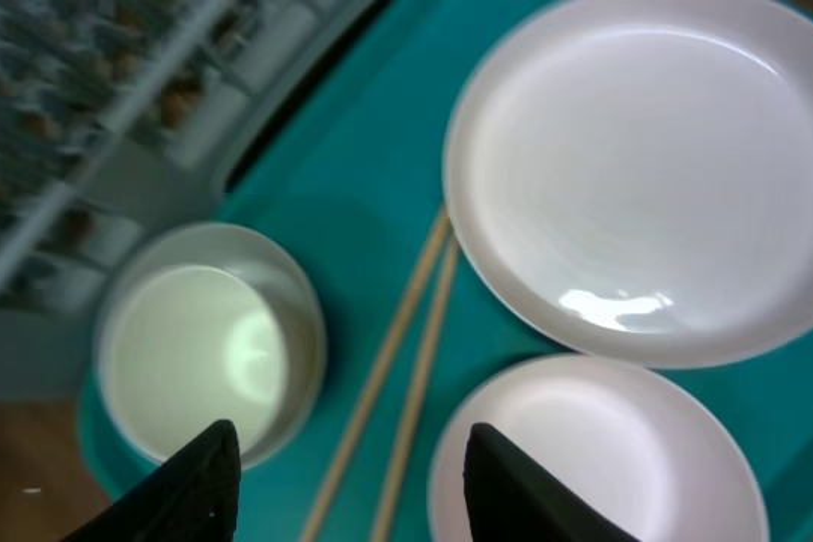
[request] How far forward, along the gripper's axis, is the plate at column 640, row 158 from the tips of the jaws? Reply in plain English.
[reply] Along the tool axis, the plate at column 640, row 158 sits beyond the tool tip by 0.172 m.
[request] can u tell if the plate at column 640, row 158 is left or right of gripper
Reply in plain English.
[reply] Relative to the gripper, the plate at column 640, row 158 is on the right.
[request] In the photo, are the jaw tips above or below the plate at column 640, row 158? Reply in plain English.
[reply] In the photo, the jaw tips are below the plate at column 640, row 158.
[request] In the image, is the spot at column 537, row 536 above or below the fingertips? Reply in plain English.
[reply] In the image, the spot at column 537, row 536 is below the fingertips.
